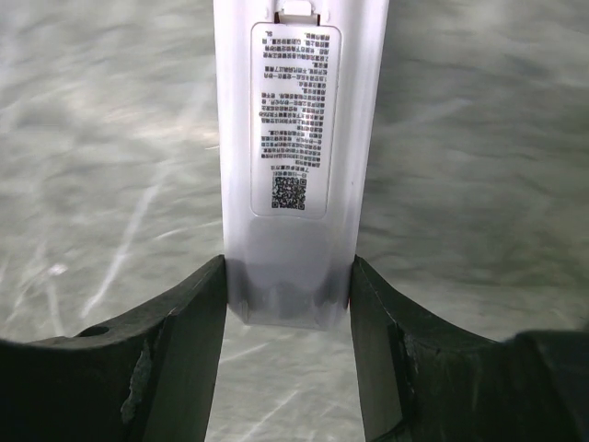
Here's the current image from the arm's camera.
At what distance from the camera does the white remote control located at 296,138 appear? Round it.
0.11 metres
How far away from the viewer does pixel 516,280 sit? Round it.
0.17 metres
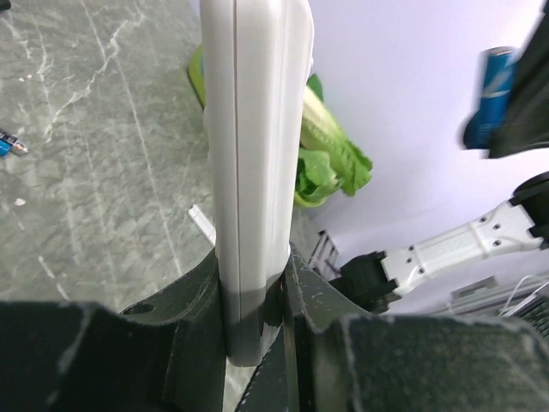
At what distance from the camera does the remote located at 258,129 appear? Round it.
0.07 metres
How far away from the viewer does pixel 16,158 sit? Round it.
0.25 metres
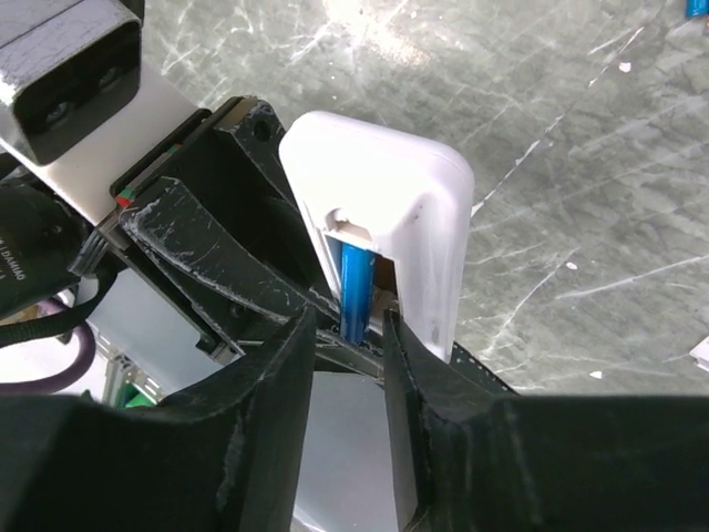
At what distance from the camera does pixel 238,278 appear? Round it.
0.15 metres
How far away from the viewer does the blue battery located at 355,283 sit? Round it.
0.13 metres
